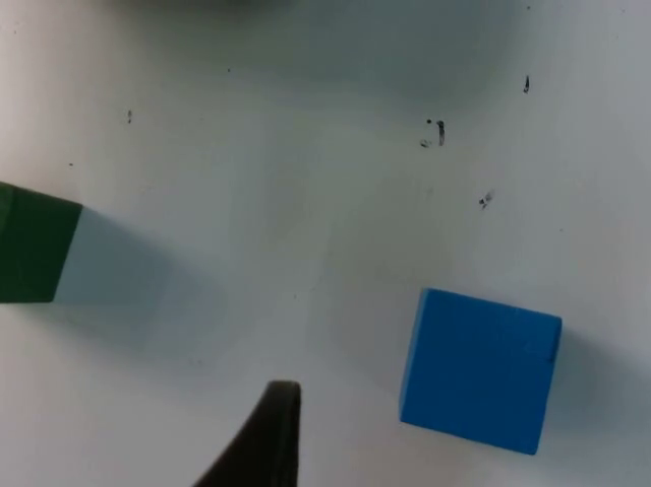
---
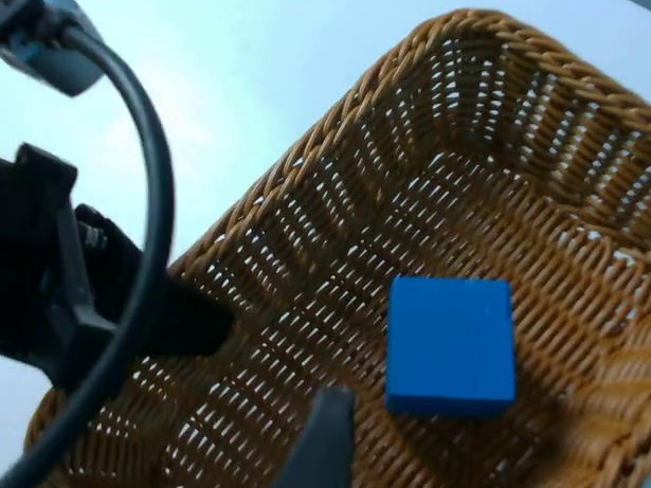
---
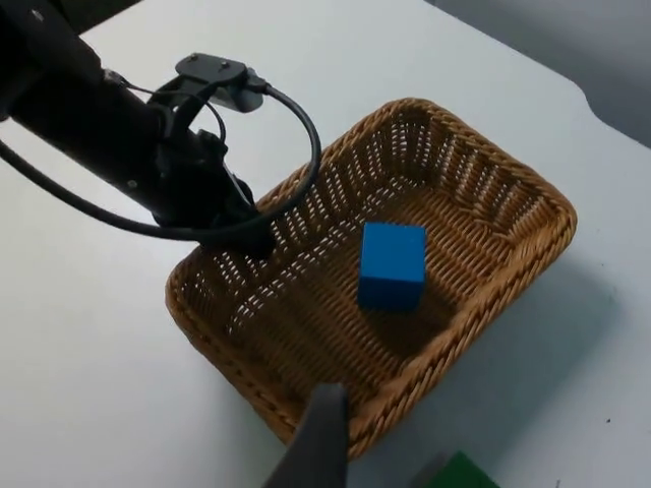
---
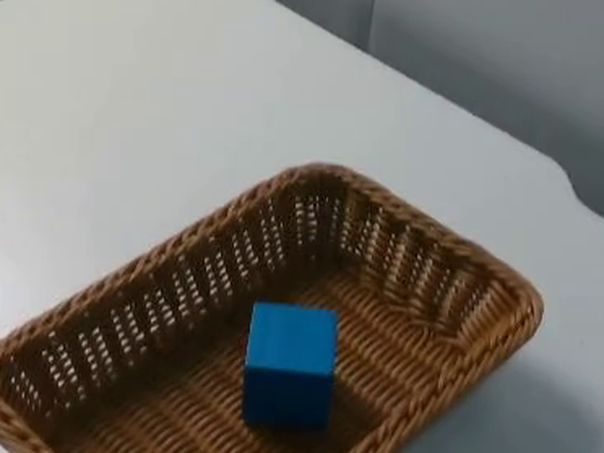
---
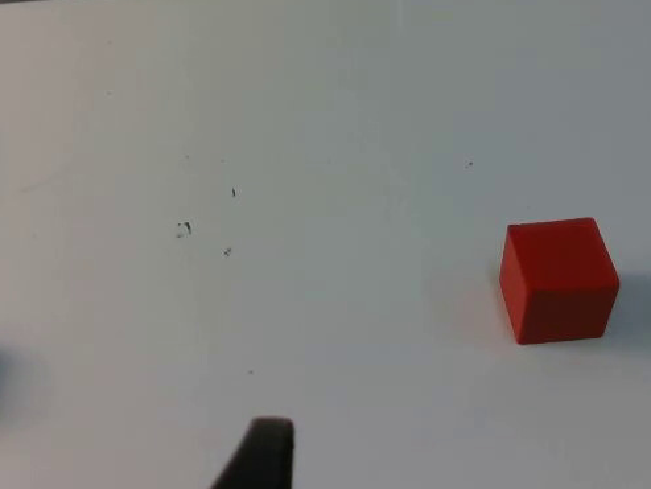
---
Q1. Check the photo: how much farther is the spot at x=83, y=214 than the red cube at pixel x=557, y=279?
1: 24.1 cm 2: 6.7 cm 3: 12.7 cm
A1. 3

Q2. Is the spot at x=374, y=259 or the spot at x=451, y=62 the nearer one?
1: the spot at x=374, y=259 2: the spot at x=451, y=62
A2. 1

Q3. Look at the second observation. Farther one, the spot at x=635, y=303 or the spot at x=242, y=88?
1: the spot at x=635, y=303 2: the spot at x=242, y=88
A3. 2

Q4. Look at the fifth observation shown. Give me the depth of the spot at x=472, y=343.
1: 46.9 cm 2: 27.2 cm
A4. 1

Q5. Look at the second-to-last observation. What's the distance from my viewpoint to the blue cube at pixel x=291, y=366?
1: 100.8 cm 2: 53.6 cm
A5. 2

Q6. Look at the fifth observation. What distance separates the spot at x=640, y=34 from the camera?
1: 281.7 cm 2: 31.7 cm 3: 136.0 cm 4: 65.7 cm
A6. 4

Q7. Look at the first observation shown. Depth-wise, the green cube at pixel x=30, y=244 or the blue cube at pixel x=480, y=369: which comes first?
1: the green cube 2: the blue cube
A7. 2

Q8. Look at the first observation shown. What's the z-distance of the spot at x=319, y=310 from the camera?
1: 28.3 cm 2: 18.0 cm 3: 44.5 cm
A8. 1

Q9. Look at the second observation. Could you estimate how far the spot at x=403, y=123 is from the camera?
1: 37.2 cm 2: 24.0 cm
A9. 1

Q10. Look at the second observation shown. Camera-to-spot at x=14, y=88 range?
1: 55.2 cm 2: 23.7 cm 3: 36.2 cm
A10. 1

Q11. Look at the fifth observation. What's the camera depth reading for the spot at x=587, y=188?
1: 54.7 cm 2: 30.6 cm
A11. 1

